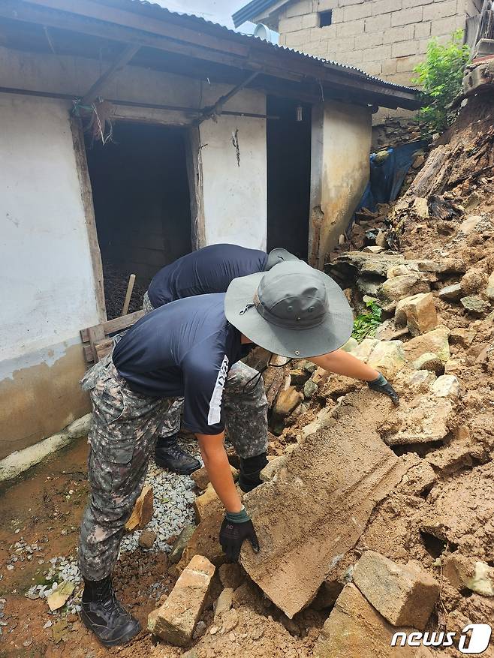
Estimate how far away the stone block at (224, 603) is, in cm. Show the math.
Edge pixels: (232, 589), (214, 620)
Actual span ≈ 18.9 cm
Span in the image = √((232 − 214)² + (620 − 589)²) = 36 px
Focal length ≈ 420 px
Distance from the camera = focal length × actual span ÷ span in the image = 420 × 18.9 ÷ 36 = 220.5 cm
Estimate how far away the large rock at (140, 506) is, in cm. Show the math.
Edge pixels: (150, 486), (129, 532)
Actual span ≈ 38.6 cm
Span in the image = √((150 − 129)² + (532 − 486)²) = 51 px
Distance from the camera = focal length × actual span ÷ span in the image = 420 × 38.6 ÷ 51 = 317.9 cm
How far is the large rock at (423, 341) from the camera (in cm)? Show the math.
Edge pixels: (403, 345), (449, 345)
Actual span ≈ 36.0 cm
Span in the image = 449 − 403 = 46 px
Distance from the camera = focal length × actual span ÷ span in the image = 420 × 36.0 ÷ 46 = 328.7 cm
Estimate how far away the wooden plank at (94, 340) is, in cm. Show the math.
Edge pixels: (89, 327), (95, 361)
Actual span ≈ 35.1 cm
Span in the image = √((95 − 89)² + (361 − 327)²) = 35 px
Distance from the camera = focal length × actual span ÷ span in the image = 420 × 35.1 ÷ 35 = 421.2 cm
